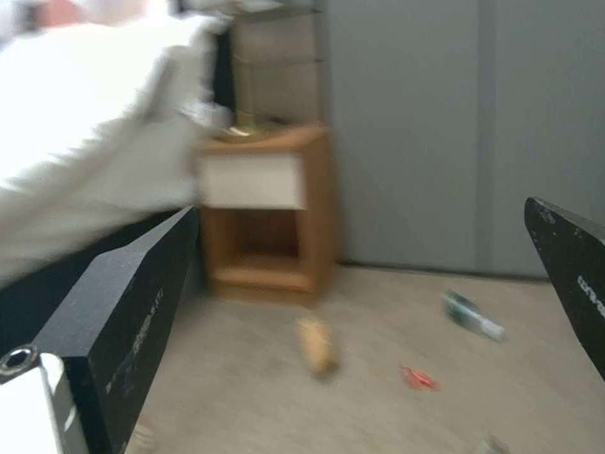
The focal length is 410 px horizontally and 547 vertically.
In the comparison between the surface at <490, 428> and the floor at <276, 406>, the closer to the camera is the surface at <490, 428>.
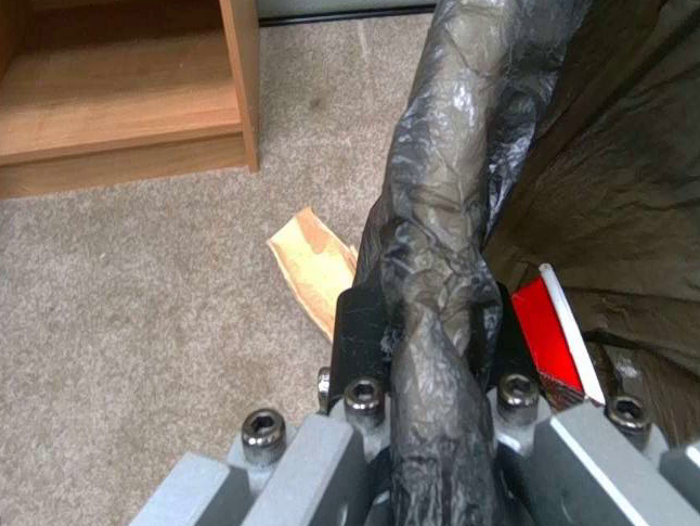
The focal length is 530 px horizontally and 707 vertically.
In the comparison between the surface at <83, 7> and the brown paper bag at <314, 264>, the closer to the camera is the brown paper bag at <314, 264>.
